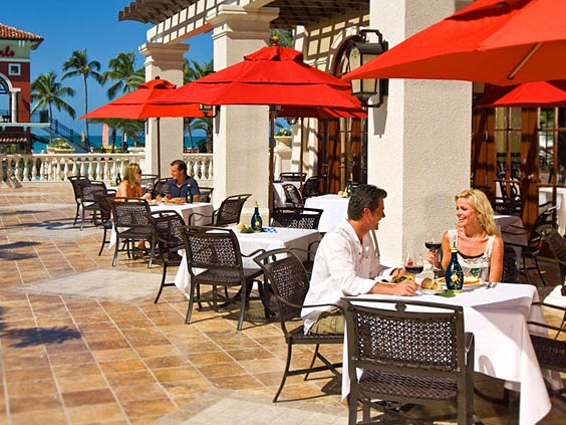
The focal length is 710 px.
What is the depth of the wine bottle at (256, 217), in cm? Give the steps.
Opposite edges: (257, 203), (256, 231)
True size ~ 28.5 cm
Apparent size = sqrt((257 - 256)**2 + (231 - 203)**2) = 28 px
Depth = focal length * true size / apparent size = 710 * 28.5 / 28 = 722.7 cm
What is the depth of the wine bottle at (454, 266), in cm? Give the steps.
Opposite edges: (454, 247), (454, 290)
True size ~ 26.9 cm
Apparent size = 290 - 247 = 43 px
Depth = focal length * true size / apparent size = 710 * 26.9 / 43 = 444.2 cm
